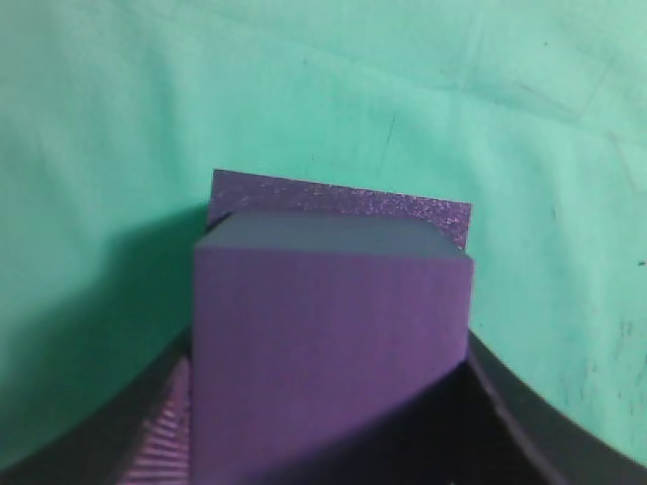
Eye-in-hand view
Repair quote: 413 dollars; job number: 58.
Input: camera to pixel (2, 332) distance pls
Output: Roughly 24.2cm.
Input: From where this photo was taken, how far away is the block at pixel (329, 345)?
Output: Around 9.6cm.
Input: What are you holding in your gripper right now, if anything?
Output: I'm holding a purple block.
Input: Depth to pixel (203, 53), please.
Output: The camera is 22.8cm from pixel (203, 53).
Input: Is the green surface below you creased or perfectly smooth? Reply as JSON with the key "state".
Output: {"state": "creased"}
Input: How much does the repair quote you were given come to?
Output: The repair quote comes to 413 dollars.
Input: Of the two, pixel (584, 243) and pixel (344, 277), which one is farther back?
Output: I'd go with pixel (584, 243).
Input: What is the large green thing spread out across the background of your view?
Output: It looks like a green cloth.
